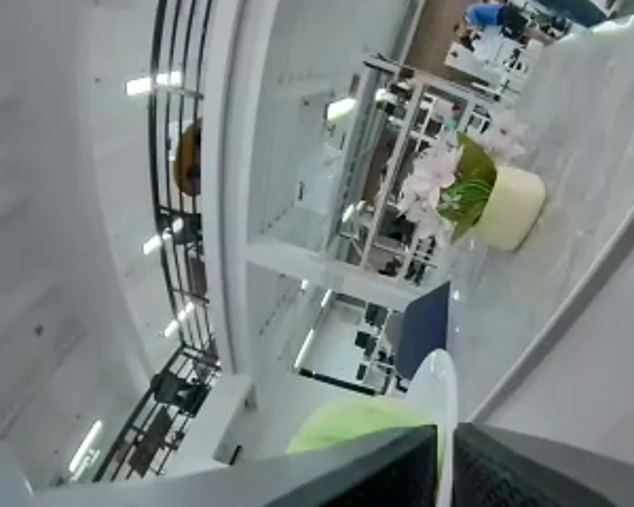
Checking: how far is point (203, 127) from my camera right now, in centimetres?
306.1 centimetres
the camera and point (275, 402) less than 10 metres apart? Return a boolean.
True
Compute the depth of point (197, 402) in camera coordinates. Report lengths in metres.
5.218 metres
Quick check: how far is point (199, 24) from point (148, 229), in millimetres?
2694 millimetres
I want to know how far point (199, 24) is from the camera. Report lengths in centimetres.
293.0 centimetres
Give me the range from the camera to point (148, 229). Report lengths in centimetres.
460.8 centimetres
